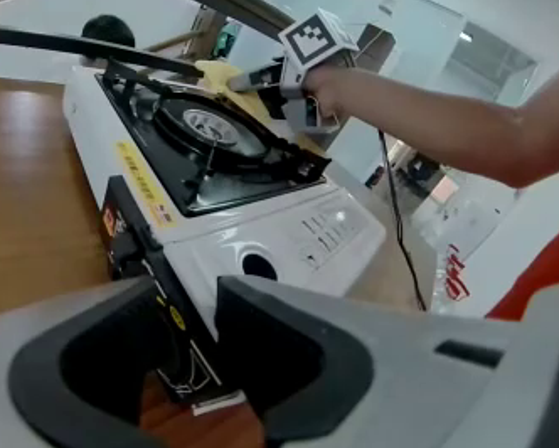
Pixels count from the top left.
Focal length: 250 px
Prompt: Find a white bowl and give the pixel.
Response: This photo doesn't show any white bowl.

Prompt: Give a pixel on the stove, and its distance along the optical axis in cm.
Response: x=224, y=169, 20.6 cm

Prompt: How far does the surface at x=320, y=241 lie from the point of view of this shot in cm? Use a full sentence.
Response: The distance between the lens and the surface at x=320, y=241 is 21.6 cm.

